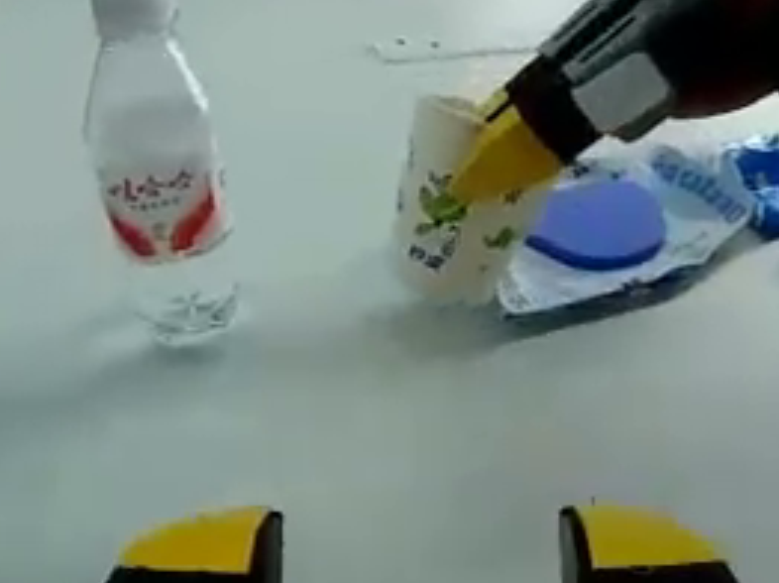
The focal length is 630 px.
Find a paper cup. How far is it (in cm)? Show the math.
Position in the image: (453, 251)
Opposite edges: (399, 190), (536, 217)
Span in pixels = √((536 − 399)² + (217 − 190)²) = 140 px
Physical span ≈ 6.0 cm
Depth = focal length × physical span / span in pixels = 630 × 6.0 / 140 = 27.0 cm
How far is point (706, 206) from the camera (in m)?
0.40
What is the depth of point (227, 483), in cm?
23.7
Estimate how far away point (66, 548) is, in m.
0.20
